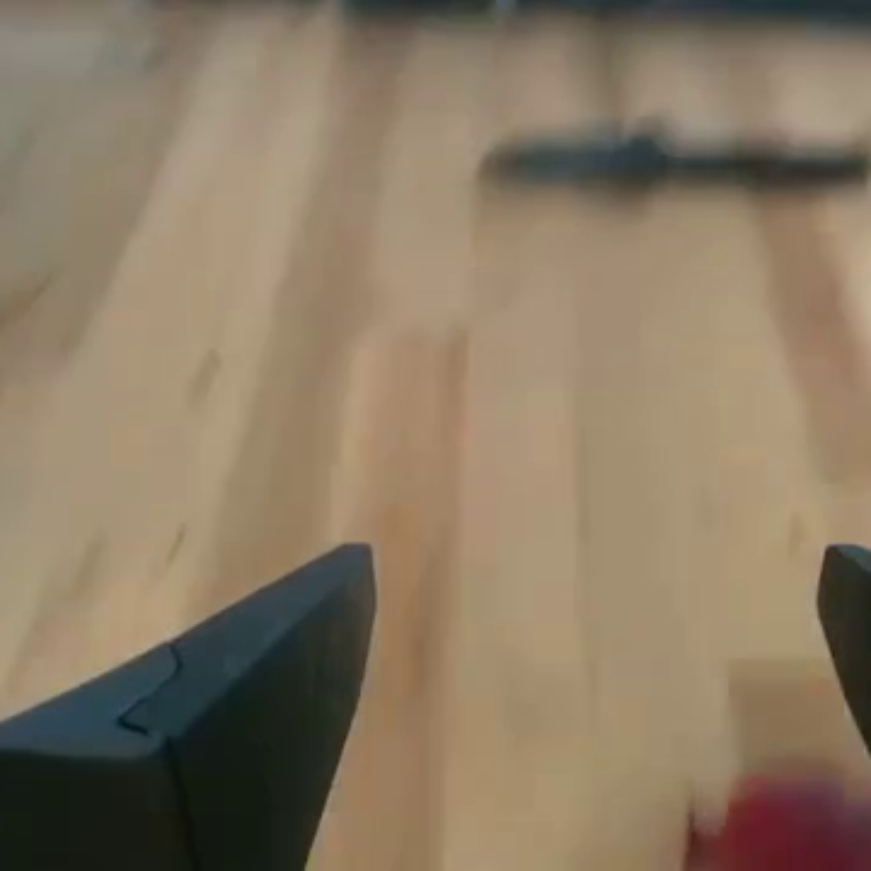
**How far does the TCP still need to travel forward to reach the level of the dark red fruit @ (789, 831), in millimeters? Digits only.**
75

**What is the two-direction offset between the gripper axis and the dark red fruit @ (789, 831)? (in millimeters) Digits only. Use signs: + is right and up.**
61, -125

